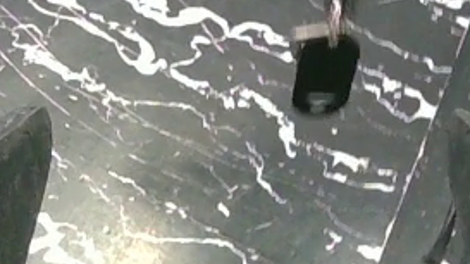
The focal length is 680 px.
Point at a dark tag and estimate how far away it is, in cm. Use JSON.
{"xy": [327, 68], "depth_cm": 24.7}
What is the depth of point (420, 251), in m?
0.39
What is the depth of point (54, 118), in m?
0.40
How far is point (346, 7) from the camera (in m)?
0.23
